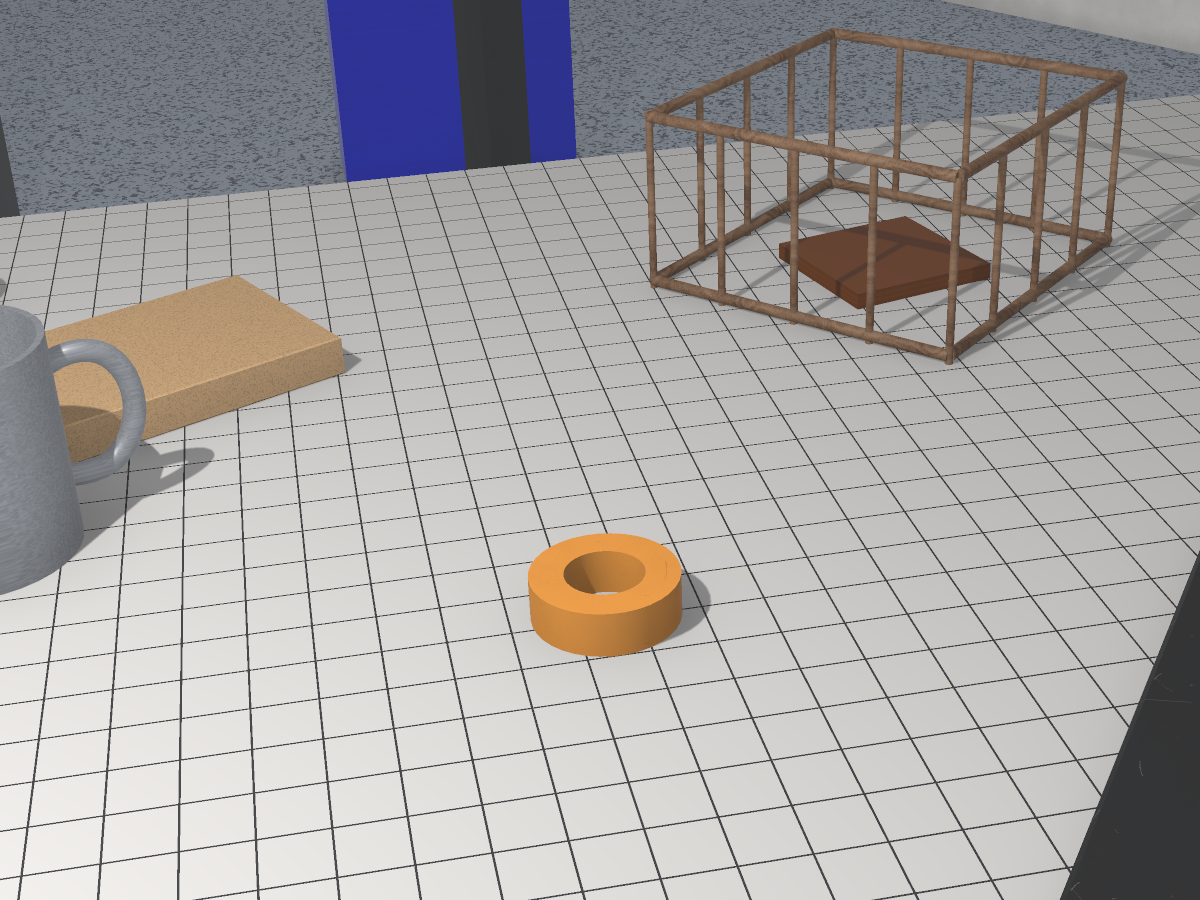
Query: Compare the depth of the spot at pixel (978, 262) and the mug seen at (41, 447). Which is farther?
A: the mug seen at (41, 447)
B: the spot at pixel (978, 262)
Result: B: the spot at pixel (978, 262)
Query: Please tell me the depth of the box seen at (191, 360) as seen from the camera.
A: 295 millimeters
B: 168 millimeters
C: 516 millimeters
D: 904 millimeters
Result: D: 904 millimeters
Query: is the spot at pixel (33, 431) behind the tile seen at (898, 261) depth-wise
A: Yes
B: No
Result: B: No
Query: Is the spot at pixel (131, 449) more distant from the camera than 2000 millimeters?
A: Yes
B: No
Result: B: No
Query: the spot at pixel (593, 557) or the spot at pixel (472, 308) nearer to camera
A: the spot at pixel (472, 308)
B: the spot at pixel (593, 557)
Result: B: the spot at pixel (593, 557)
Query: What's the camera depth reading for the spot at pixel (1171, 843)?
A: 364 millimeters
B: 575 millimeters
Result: B: 575 millimeters
